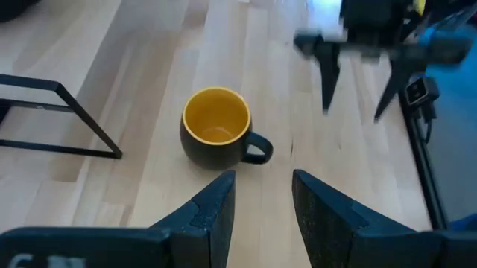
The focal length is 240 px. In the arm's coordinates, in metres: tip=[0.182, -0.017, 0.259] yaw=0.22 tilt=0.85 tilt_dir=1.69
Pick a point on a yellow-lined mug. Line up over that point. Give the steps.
Yellow-lined mug: at (218, 136)
Spot straight below the gripper: (226, 239)
Error right in the image ≈ -0.019 m
Error up in the image ≈ 0.143 m
Image right, in the arm's axes = (cos(yaw), sin(yaw)) = (cos(0.22), sin(0.22)) = (0.976, 0.218)
Image up, in the arm's axes = (-sin(yaw), cos(yaw)) = (-0.218, 0.976)
Move = error right × image right + error up × image up = -0.019 × (0.976, 0.218) + 0.143 × (-0.218, 0.976) = (-0.050, 0.135) m
Goal = tip + move = (0.182, -0.017) + (-0.050, 0.135) = (0.132, 0.118) m
Length of the move = √((-0.050)² + 0.135²) = 0.144 m
Lined up to begin with (within 0.02 m)? 0.144 ≥ 0.02, so no
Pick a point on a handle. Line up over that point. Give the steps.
Handle: at (256, 141)
Spot straight below the gripper: (226, 239)
Error right in the image ≈ 0.030 m
Error up in the image ≈ 0.111 m
Image right, in the arm's axes = (cos(yaw), sin(yaw)) = (cos(0.22), sin(0.22)) = (0.976, 0.218)
Image up, in the arm's axes = (-sin(yaw), cos(yaw)) = (-0.218, 0.976)
Move = error right × image right + error up × image up = 0.030 × (0.976, 0.218) + 0.111 × (-0.218, 0.976) = (0.005, 0.115) m
Goal = tip + move = (0.182, -0.017) + (0.005, 0.115) = (0.187, 0.098) m
Length of the move = √(0.005² + 0.115²) = 0.115 m
Lined up to begin with (within 0.02 m)? 0.115 ≥ 0.02, so no
